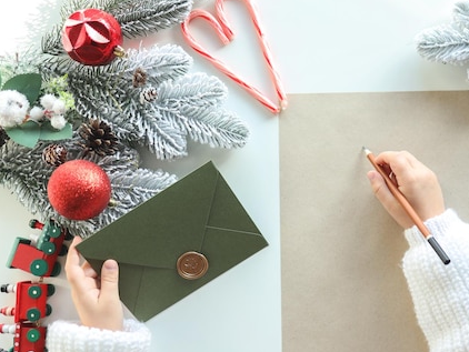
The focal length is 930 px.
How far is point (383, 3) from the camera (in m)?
0.955
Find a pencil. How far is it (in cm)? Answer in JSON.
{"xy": [408, 209], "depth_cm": 90.3}
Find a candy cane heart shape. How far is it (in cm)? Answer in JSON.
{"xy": [228, 38], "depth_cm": 94.9}
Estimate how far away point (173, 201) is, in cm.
90.8
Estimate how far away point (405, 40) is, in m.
0.955
